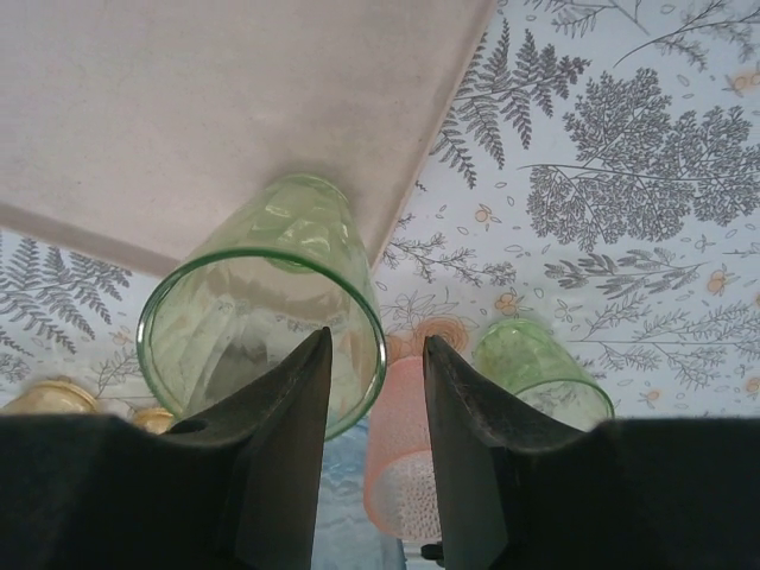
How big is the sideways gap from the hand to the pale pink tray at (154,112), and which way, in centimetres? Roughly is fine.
Left by 12 centimetres.
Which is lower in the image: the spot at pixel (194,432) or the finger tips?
The spot at pixel (194,432).
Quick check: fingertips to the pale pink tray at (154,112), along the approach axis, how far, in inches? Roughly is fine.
6 inches.
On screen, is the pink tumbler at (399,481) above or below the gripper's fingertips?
Below.
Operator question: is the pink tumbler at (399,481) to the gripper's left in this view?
No.
